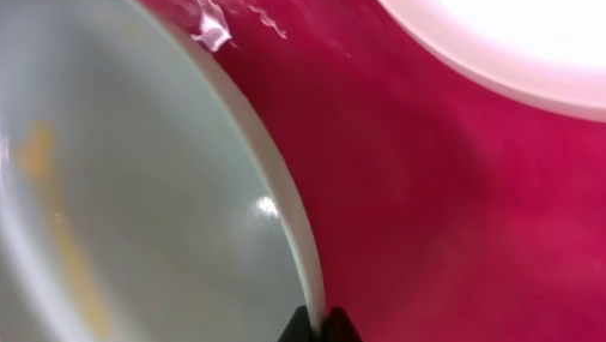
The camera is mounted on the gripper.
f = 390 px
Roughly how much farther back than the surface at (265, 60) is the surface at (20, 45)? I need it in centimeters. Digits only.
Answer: 2.9
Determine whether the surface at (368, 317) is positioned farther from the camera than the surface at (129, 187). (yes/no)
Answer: no
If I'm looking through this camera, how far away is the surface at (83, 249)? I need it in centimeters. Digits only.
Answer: 20.2
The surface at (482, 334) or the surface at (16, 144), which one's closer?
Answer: surface at (482, 334)
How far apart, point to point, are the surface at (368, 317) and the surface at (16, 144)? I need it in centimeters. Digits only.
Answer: 19.6
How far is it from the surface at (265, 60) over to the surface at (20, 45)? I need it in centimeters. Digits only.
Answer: 12.0
